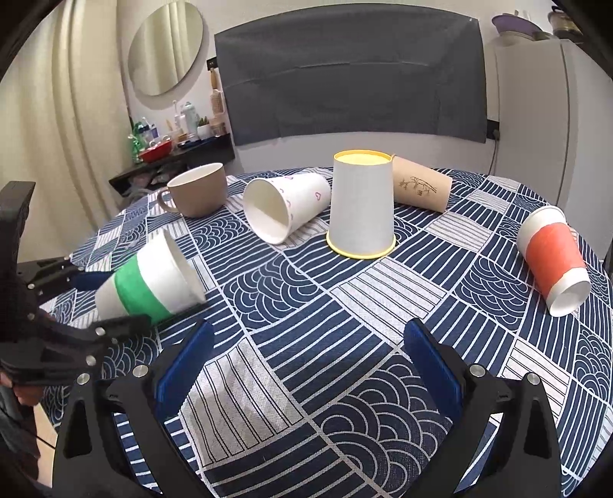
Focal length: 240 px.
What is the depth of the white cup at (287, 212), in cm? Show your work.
True span ≈ 6.1 cm
Endpoints: (284, 176), (290, 233)
Span in pixels = √((290 - 284)² + (233 - 176)²) = 57 px
Distance = focal length × true span / span in pixels = 240 × 6.1 / 57 = 25.7 cm
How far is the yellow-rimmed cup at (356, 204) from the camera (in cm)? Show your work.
True span ≈ 5.9 cm
Endpoints: (331, 204), (393, 204)
Span in pixels = 393 - 331 = 62 px
Distance = focal length × true span / span in pixels = 240 × 5.9 / 62 = 22.8 cm
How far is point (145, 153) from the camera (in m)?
0.817
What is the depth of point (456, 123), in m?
0.720
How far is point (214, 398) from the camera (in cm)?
12.7
